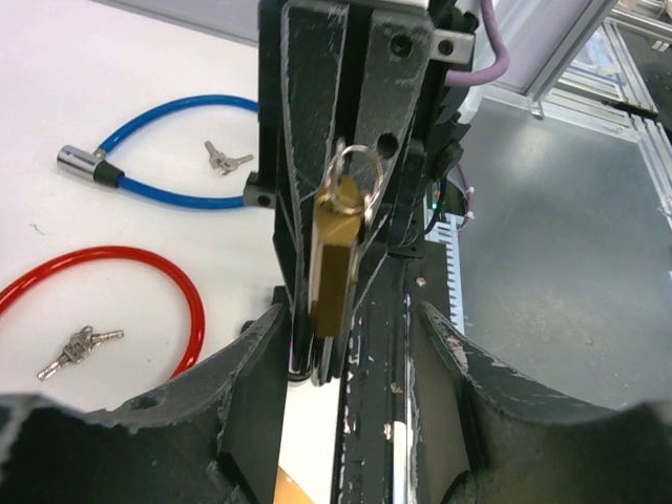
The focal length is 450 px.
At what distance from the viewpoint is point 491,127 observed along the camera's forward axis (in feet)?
2.308

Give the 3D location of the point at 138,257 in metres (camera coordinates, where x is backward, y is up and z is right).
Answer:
(-0.444, -0.006, -0.190)

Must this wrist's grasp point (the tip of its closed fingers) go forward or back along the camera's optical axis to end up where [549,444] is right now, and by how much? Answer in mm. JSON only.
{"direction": "back", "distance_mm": 103}

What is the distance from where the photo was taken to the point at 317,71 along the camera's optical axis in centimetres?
15.3

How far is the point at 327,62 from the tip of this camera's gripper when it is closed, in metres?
0.083

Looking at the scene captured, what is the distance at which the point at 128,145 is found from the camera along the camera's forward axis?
0.517 metres

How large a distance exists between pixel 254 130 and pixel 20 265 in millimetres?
291

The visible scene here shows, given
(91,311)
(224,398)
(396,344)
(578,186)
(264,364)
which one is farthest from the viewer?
(578,186)

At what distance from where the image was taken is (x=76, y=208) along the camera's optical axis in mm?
463

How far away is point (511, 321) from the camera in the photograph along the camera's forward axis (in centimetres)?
51.5

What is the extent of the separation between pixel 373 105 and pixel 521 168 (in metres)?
0.582

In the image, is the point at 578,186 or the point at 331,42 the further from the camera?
the point at 578,186

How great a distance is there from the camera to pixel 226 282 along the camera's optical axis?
45.9 centimetres

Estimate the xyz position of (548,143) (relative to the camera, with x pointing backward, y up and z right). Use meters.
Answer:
(-0.721, 0.177, 0.346)

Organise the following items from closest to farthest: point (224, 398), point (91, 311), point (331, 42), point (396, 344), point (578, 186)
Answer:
1. point (224, 398)
2. point (331, 42)
3. point (91, 311)
4. point (396, 344)
5. point (578, 186)

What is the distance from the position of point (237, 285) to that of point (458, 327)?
240 millimetres

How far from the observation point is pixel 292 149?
15.8 centimetres

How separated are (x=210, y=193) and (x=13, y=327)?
0.718 feet

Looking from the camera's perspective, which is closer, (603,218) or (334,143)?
(334,143)

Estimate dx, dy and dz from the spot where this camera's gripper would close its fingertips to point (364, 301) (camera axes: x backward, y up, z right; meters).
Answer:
(-0.334, -0.034, 0.026)

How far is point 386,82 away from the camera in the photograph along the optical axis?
6.01 inches

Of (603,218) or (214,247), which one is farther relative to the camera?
(603,218)

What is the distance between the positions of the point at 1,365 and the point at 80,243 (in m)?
0.125

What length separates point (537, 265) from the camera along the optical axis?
0.572m

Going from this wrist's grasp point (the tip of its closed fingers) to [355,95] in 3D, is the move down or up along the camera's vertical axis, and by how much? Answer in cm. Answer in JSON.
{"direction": "up", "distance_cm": 7.4}

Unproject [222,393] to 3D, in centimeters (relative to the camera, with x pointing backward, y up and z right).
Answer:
(-7.9, -2.4, -2.0)

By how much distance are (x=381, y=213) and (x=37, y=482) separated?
162 millimetres
